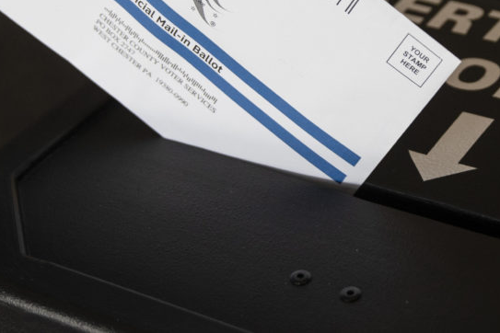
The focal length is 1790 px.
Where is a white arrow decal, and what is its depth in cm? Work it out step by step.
Pixel: (451, 147)
Edges: (421, 177), (488, 117)
Size in pixels = √((488 - 421)² + (177 - 117)²) = 90 px
Actual size ≈ 4.0 cm
Depth = focal length × actual size / size in pixels = 1790 × 4.0 / 90 = 79.6 cm
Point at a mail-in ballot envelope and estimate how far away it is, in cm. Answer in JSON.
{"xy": [211, 22], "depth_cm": 77.7}
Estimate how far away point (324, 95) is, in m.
0.777
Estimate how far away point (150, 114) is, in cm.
82.0
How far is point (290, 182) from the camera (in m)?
0.794
